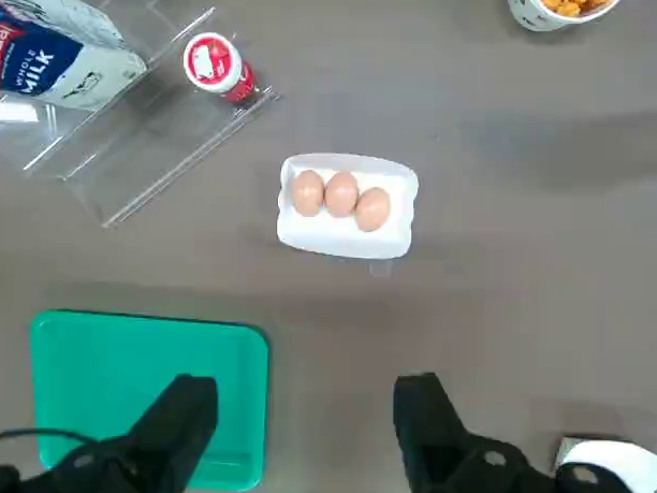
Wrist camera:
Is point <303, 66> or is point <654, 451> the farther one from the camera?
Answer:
Point <654, 451>
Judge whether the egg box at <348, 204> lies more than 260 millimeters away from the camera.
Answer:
Yes
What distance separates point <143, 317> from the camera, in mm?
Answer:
590 millimeters
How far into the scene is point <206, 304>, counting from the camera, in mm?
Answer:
587 millimeters
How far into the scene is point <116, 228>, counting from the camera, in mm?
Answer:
570 millimeters
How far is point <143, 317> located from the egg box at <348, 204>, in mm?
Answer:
333 millimeters
